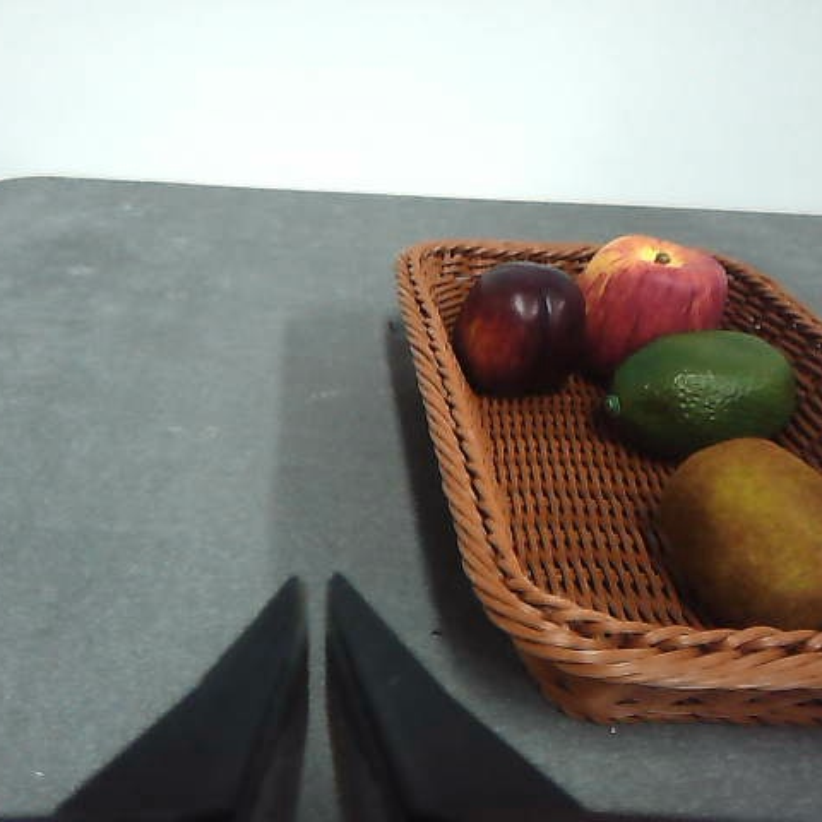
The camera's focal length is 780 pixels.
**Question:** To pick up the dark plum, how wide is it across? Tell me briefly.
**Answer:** Close to 63mm.

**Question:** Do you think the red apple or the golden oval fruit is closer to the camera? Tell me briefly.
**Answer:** the golden oval fruit

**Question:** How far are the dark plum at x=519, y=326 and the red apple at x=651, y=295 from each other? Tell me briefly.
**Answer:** approx 63mm

